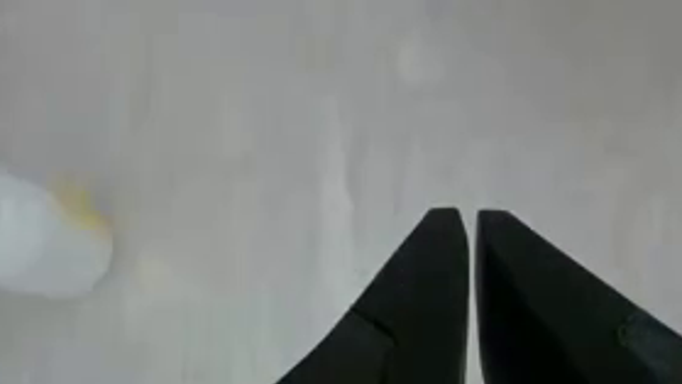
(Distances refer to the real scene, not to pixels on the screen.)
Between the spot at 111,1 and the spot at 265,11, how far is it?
66 millimetres
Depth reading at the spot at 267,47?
306 millimetres
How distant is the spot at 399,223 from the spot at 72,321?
122 millimetres
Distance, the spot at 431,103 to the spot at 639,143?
74 millimetres
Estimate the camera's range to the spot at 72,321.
295 millimetres
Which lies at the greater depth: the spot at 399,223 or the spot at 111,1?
the spot at 111,1
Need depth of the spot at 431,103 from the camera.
286 millimetres
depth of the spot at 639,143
266 millimetres
